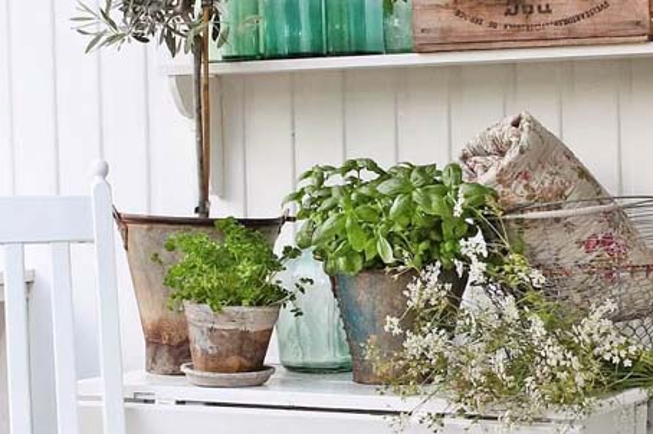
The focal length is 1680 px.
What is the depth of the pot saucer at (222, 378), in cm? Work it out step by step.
Edge pixels: (180, 373), (273, 375)
True span ≈ 15.7 cm
Span in the image = sqrt((273 - 180)^2 + (375 - 373)^2) = 93 px
Distance from the camera = focal length * true span / span in the image = 1680 * 15.7 / 93 = 283.6 cm
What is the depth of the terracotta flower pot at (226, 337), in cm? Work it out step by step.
Edge pixels: (185, 316), (278, 316)
True span ≈ 15.9 cm
Span in the image = 278 - 185 = 93 px
Distance from the camera = focal length * true span / span in the image = 1680 * 15.9 / 93 = 287.2 cm
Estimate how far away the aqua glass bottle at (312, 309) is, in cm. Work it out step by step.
Edge pixels: (307, 250), (322, 374)
True span ≈ 22.2 cm
Span in the image = sqrt((322 - 307)^2 + (374 - 250)^2) = 125 px
Distance from the camera = focal length * true span / span in the image = 1680 * 22.2 / 125 = 298.4 cm
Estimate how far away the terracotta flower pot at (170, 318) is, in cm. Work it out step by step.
Edge pixels: (115, 221), (283, 221)
True span ≈ 29.9 cm
Span in the image = 283 - 115 = 168 px
Distance from the camera = focal length * true span / span in the image = 1680 * 29.9 / 168 = 299.0 cm
